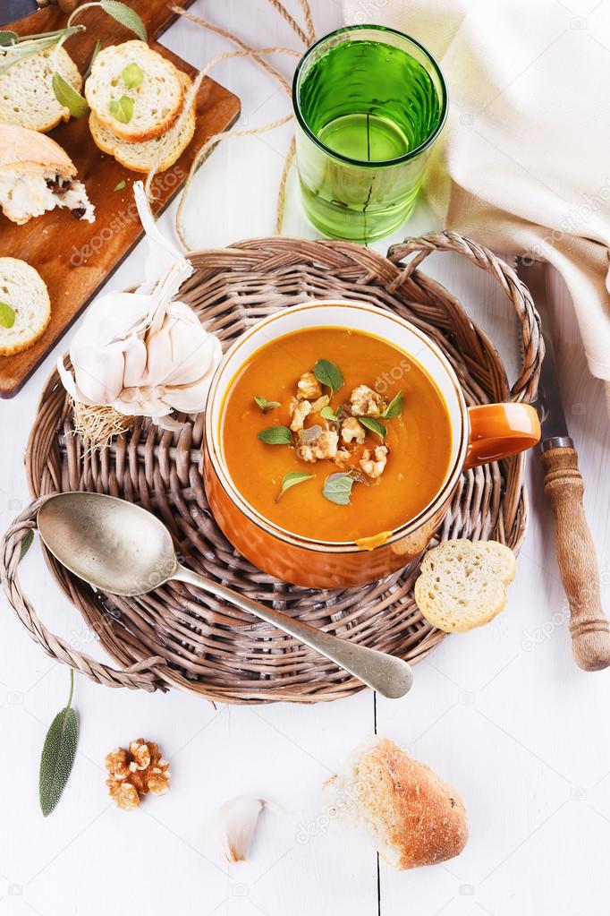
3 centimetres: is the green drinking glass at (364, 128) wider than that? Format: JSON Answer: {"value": true}
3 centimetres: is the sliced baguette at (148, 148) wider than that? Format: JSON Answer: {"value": true}
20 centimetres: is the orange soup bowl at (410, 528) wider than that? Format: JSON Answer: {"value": false}
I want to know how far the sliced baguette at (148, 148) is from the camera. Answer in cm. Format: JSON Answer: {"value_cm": 71.7}
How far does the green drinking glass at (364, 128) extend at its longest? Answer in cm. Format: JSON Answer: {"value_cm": 10.7}
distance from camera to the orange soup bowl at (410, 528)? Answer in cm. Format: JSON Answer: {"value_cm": 55.7}
